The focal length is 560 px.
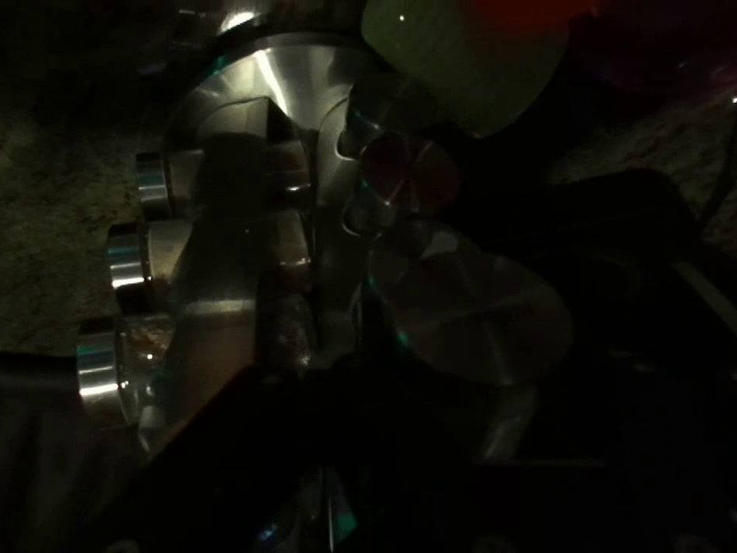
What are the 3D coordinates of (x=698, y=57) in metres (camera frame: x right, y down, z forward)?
(0.199, -0.132, 0.348)

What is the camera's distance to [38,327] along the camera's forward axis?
18.36 inches

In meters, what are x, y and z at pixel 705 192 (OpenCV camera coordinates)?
(0.260, -0.065, 0.444)

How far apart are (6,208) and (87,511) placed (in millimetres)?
290

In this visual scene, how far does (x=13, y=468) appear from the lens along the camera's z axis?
534 mm

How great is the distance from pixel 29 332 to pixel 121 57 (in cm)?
27.4

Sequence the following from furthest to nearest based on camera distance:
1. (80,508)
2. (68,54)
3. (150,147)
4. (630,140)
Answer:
(80,508), (630,140), (150,147), (68,54)

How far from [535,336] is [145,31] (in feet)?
0.927

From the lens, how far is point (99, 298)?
45.1 centimetres

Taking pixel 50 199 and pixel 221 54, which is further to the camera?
pixel 50 199

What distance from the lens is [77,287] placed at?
440mm

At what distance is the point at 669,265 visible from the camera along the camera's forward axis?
1.406ft

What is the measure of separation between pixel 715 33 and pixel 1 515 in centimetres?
68.7

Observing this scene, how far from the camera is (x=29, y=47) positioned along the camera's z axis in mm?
307

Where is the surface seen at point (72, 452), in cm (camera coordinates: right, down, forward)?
(-28.3, 16.8, 52.8)

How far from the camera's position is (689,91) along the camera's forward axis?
0.367 meters

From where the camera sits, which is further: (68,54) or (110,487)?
(110,487)

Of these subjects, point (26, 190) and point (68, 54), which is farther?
point (26, 190)

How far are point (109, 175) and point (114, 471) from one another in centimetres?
29.6

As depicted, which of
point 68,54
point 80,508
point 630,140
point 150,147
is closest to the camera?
point 68,54

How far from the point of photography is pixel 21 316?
1.494 ft

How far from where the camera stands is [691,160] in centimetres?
42.0

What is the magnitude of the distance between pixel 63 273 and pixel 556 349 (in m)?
0.406
